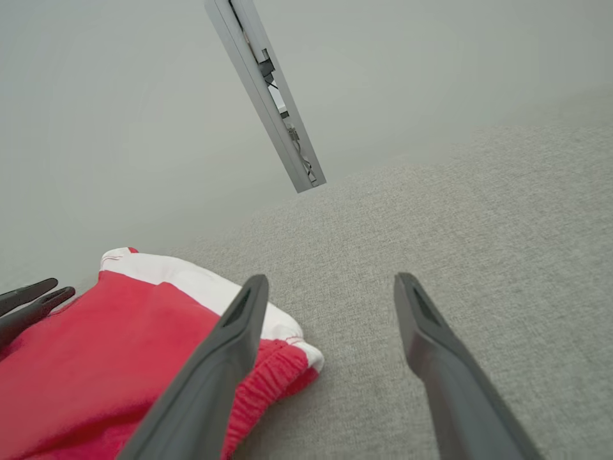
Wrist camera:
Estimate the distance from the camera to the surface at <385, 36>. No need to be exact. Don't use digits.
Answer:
fifty-three centimetres
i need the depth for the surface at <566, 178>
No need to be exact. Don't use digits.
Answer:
nineteen centimetres
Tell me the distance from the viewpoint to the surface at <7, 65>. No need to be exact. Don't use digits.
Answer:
fifty-six centimetres
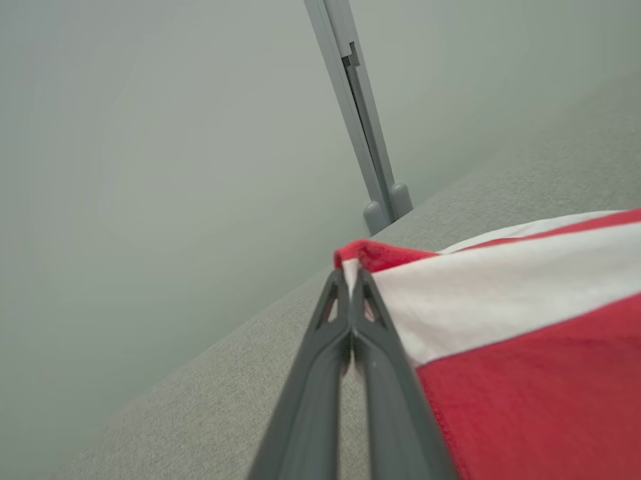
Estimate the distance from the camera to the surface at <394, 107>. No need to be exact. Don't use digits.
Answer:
fifty-nine centimetres
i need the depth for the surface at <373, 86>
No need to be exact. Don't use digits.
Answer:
fifty-six centimetres
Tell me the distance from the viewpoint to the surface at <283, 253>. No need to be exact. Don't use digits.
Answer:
fifty-nine centimetres
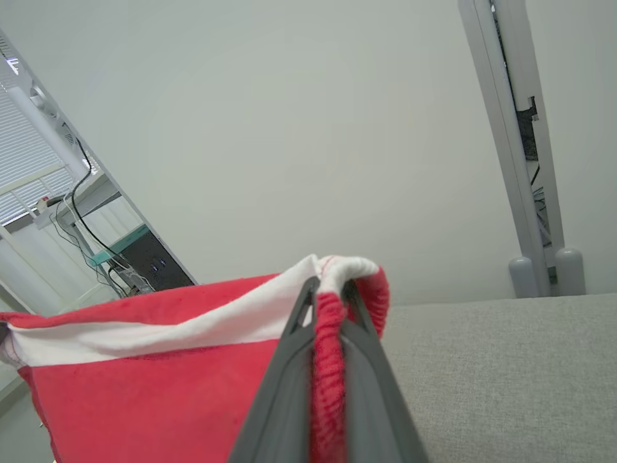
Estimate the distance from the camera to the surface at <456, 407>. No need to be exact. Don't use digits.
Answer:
twenty-four centimetres
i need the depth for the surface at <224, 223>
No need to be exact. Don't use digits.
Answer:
eighty-seven centimetres
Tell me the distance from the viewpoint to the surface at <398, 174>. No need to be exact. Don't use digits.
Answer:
fifty-eight centimetres
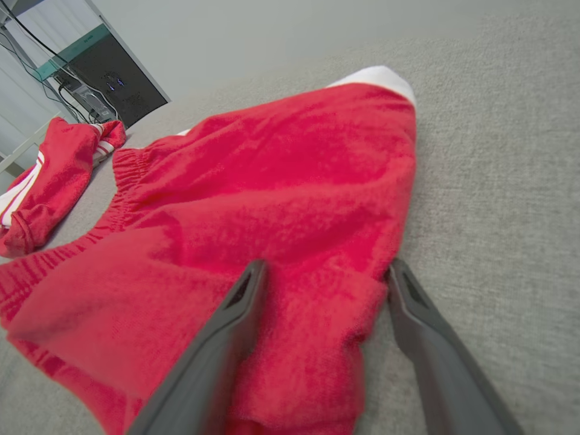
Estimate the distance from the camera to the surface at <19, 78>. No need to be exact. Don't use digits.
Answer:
one hundred eighty-nine centimetres
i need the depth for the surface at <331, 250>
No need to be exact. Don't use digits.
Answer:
ten centimetres
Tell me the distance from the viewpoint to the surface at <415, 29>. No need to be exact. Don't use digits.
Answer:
twenty-two centimetres
